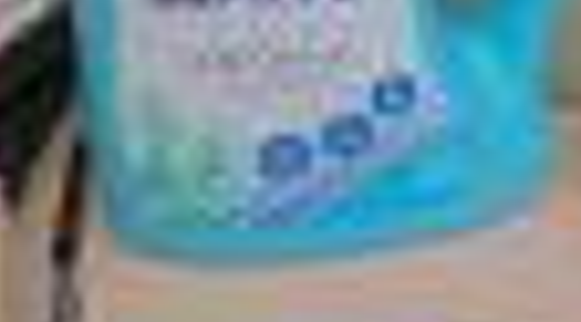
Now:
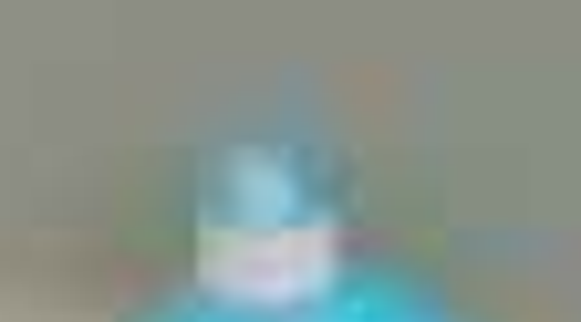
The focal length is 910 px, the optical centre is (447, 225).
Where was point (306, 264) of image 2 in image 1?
out of view
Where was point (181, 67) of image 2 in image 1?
out of view
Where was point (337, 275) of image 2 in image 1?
out of view
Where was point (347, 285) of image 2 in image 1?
out of view
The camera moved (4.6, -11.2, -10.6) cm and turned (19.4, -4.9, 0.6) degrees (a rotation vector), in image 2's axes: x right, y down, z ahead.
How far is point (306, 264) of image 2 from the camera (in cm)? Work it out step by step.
Same point in image 1: out of view, so can't triangulate
Depth by eye ≈ 37.1 cm
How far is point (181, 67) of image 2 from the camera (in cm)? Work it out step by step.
Same point in image 1: out of view, so can't triangulate
Depth by eye ≈ 46.5 cm
